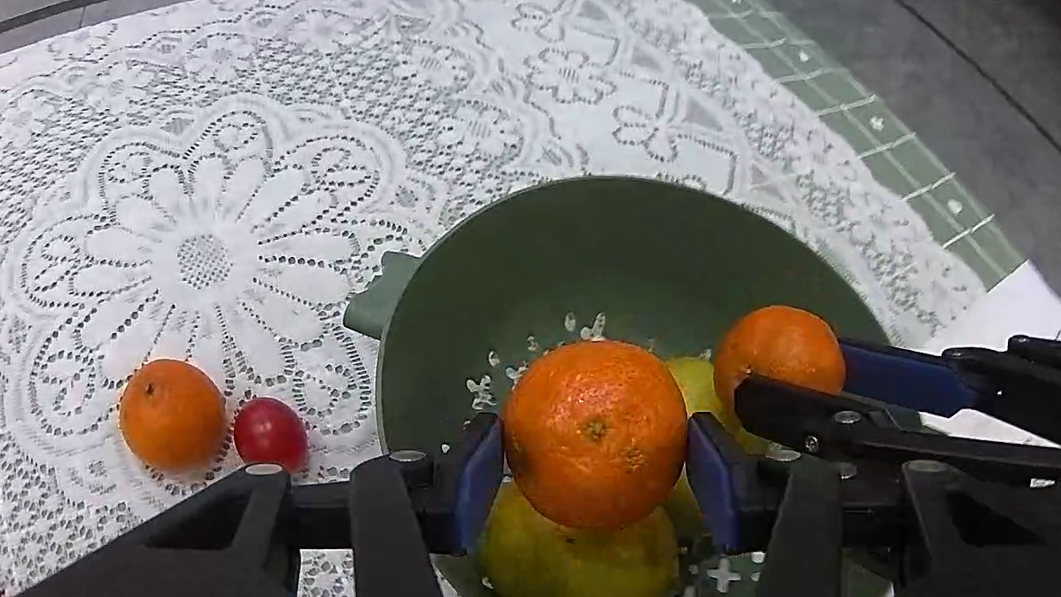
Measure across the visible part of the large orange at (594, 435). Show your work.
Real size ~ 4.4 cm
Edges: (594, 341), (594, 529)
Apparent size = 529 - 341 = 188 px
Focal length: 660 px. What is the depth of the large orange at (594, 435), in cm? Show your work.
Depth = focal length * real size / apparent size = 660 * 4.4 / 188 = 15.4 cm
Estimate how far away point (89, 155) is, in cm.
30.4
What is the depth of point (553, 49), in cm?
47.7
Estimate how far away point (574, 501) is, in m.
0.14
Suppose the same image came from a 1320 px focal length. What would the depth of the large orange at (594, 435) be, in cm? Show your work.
Depth = focal length * real size / apparent size = 1320 * 4.4 / 188 = 30.9 cm
